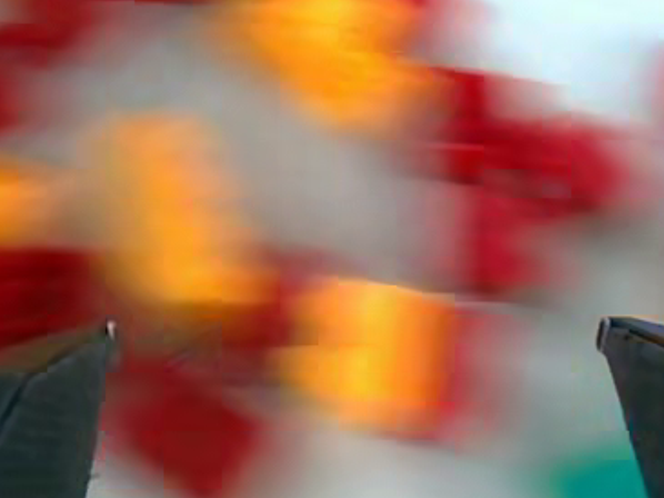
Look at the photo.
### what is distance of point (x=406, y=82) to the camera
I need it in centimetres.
21.0cm

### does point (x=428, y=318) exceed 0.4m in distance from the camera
no

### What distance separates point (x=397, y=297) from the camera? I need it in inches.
7.0in

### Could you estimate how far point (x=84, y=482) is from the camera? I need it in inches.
3.6in

